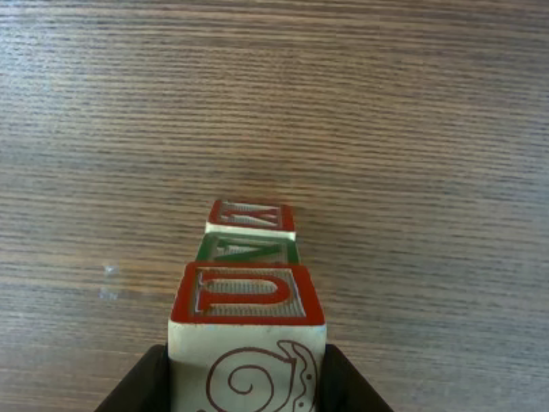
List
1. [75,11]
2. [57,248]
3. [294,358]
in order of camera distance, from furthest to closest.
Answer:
[57,248]
[75,11]
[294,358]

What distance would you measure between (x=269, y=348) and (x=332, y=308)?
0.11 meters

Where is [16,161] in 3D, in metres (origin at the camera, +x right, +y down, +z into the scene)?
(-0.101, -0.017, 0.166)

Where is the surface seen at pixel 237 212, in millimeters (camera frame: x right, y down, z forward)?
(-14, 2, 159)

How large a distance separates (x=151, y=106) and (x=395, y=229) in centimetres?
10.6

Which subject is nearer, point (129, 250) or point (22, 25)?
point (22, 25)

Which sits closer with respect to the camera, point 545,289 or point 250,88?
point 250,88

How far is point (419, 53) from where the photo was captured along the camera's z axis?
0.16 meters

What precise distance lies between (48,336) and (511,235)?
0.20 meters

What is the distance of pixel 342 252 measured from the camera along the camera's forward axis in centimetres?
18.1

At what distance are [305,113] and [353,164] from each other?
0.03m

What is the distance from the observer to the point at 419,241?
7.13 inches

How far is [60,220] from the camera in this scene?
173mm

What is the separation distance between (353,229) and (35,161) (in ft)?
0.42

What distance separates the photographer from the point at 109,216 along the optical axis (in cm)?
17.4

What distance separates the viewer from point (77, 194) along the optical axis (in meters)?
0.17

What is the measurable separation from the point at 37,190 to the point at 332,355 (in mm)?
140

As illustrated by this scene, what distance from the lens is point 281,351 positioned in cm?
8.2

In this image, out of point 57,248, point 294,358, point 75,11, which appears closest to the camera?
point 294,358

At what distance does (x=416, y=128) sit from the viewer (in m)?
0.17

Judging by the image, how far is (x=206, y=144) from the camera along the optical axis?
16.6 centimetres

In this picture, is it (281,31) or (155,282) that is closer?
(281,31)

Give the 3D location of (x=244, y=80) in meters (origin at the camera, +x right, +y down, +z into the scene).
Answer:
(-0.011, -0.046, 0.160)
